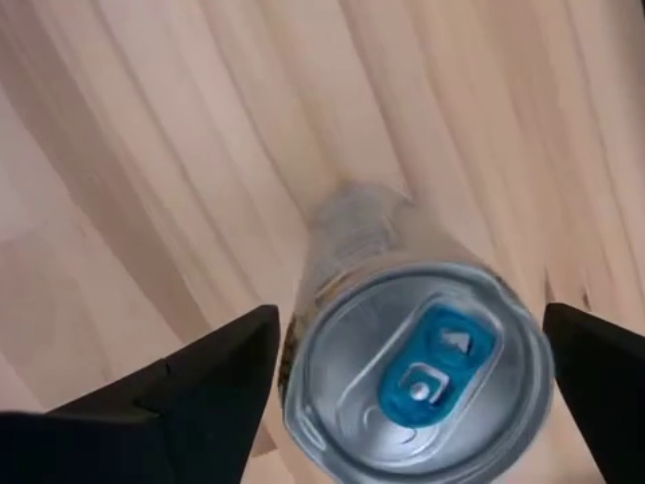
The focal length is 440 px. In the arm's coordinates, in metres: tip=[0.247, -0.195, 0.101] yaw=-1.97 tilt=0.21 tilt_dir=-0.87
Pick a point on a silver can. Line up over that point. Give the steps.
Silver can: at (415, 381)
Where the gripper would land: (419, 318)
Gap right in the picture: about -0.006 m
Gap up in the picture: about -0.005 m
Picture right, in the arm's axes = (cos(yaw), sin(yaw)) = (cos(-1.97), sin(-1.97)) = (-0.389, -0.921)
Picture up, in the arm's axes = (-sin(yaw), cos(yaw)) = (0.921, -0.389)
Move = gap right * picture right + gap up * picture up = -0.006 * (-0.389, -0.921) + (-0.005) * (0.921, -0.389) = (-0.002, 0.007) m
Goal = tip + move = (0.247, -0.195) + (-0.002, 0.007) = (0.245, -0.188) m
Distance to move = sqrt((-0.002)^2 + 0.007^2) = 0.007 m
Lined up before moving (within 0.02 m)? 0.007 < 0.02, so yes
